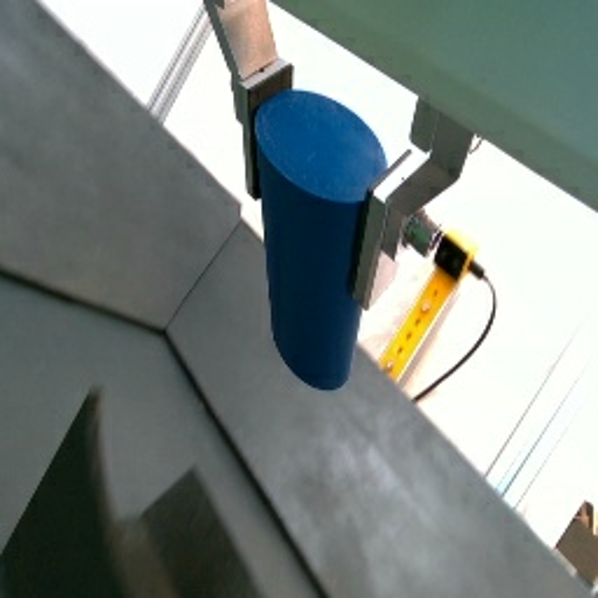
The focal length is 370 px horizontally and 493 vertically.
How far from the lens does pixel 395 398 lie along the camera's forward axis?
0.443 metres

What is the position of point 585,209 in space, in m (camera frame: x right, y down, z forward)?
(0.399, -0.095, 0.493)

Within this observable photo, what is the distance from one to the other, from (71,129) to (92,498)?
327 mm

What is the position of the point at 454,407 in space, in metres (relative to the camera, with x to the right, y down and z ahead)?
(0.227, 0.111, 0.509)

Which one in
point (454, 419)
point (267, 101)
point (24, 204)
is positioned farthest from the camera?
point (454, 419)

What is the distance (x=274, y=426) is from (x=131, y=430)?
0.504ft

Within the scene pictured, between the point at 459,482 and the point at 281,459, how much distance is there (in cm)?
19.1

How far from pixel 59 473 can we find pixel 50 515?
0.045ft

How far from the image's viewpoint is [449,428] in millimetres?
505

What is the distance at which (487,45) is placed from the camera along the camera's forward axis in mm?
62

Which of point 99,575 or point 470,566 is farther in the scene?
point 470,566

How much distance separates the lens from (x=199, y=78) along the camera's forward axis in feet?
2.955

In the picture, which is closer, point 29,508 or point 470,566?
point 29,508

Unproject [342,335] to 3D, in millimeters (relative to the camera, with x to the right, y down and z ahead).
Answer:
(21, 10, 151)

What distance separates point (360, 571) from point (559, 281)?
395 mm

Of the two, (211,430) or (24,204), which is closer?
(24,204)

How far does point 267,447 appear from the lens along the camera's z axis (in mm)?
385

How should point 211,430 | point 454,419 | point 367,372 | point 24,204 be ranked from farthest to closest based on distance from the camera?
point 454,419
point 367,372
point 211,430
point 24,204

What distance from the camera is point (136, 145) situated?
441mm

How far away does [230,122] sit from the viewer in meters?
0.834

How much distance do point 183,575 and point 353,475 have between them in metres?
0.208

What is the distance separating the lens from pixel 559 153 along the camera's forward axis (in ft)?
0.199

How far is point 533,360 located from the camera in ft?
1.577
